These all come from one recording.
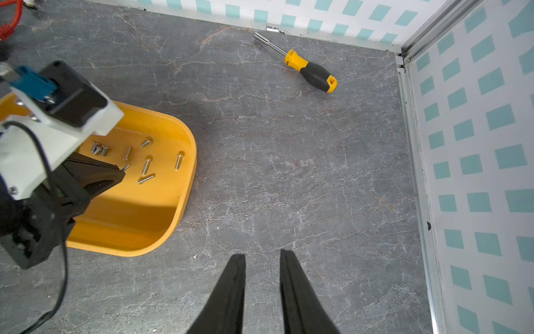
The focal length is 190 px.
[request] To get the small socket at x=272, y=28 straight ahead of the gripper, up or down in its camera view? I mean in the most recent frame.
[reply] Up, as the camera sees it.
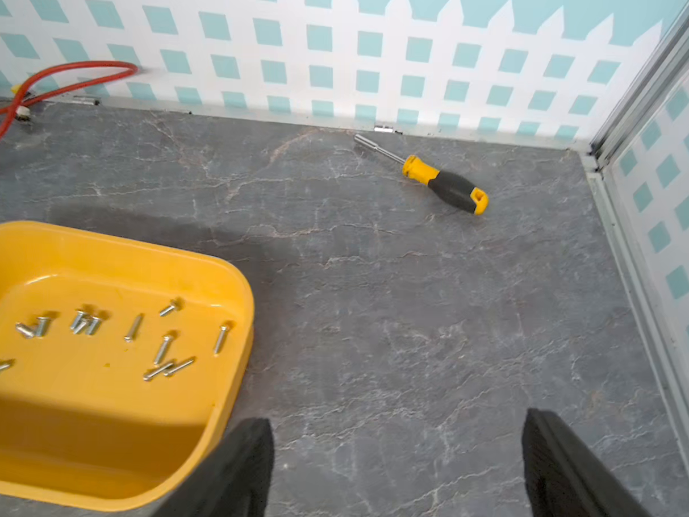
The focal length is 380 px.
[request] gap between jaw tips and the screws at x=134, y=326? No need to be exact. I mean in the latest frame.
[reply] roughly 14 in
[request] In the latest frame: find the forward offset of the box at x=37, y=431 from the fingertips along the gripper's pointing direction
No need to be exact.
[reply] Approximately 5 in.
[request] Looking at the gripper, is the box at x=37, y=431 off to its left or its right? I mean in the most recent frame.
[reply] Left, I think.
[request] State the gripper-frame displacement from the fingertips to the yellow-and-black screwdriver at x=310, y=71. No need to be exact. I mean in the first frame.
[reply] Shift 3 in to the right, 3 in up and 13 in forward.
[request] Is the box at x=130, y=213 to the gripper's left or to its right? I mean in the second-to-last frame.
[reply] Left, as far as I can tell.
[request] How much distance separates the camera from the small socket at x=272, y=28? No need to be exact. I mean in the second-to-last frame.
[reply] It's 16 in away.
